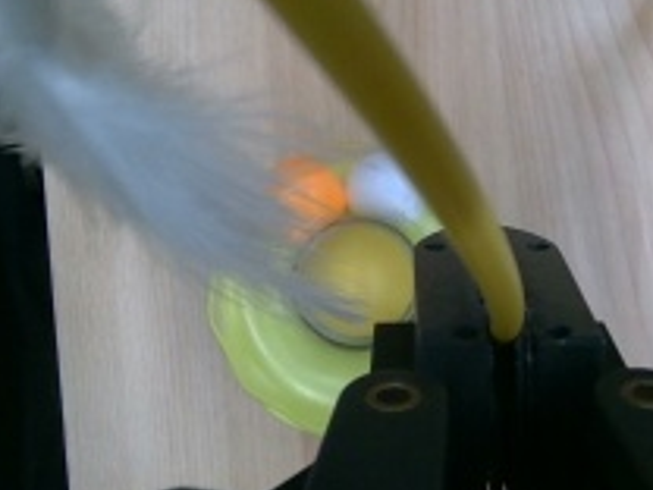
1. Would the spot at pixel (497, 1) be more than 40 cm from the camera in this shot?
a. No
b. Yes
a.
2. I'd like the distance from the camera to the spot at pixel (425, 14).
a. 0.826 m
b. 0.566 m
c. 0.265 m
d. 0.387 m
c.
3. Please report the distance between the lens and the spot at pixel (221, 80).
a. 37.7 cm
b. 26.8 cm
b.
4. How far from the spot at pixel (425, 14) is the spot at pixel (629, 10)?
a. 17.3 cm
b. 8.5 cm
b.
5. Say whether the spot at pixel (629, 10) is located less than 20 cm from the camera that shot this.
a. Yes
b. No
b.
